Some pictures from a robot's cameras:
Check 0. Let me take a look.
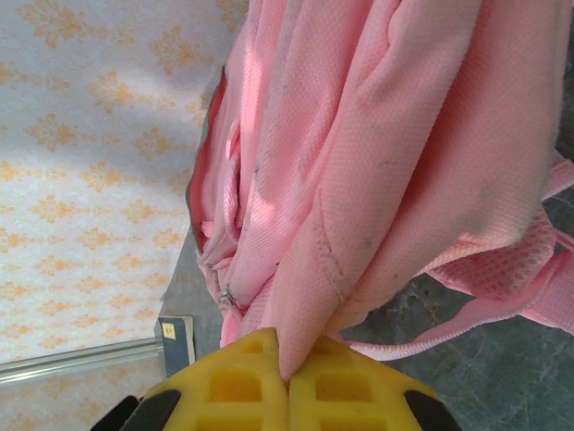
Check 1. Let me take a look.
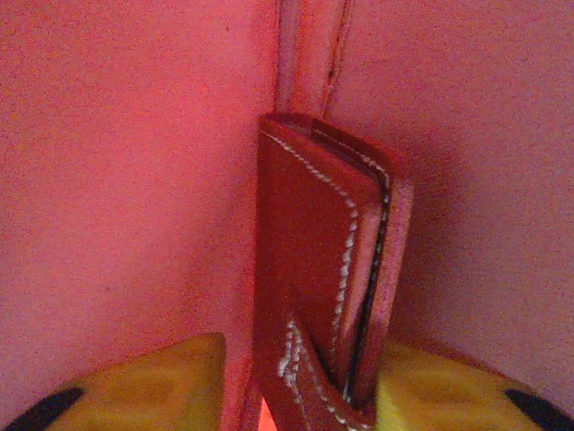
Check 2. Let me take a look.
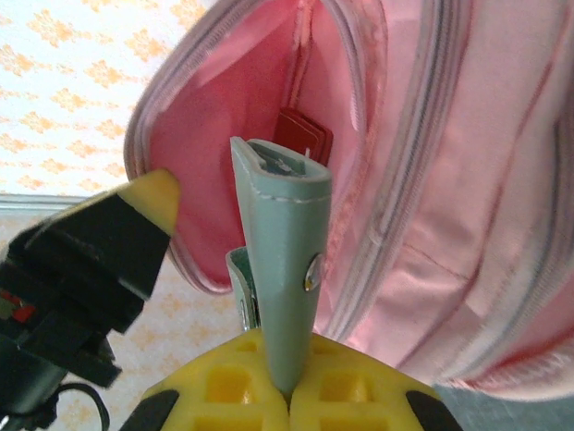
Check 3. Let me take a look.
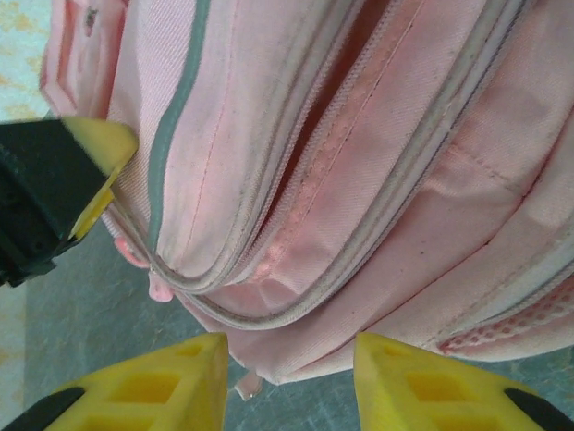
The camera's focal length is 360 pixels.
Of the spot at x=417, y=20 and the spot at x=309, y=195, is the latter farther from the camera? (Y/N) Y
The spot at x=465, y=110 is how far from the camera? 0.104 m
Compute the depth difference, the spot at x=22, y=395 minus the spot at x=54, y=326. 0.123 m
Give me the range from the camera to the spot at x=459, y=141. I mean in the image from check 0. 0.074 m
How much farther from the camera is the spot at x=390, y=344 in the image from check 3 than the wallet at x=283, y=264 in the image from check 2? 0.023 m
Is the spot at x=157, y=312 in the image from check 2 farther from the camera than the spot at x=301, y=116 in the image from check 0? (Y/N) Y
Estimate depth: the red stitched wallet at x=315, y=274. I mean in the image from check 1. 0.072 m
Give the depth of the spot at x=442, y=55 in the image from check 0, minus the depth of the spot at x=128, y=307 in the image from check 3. -0.322 m
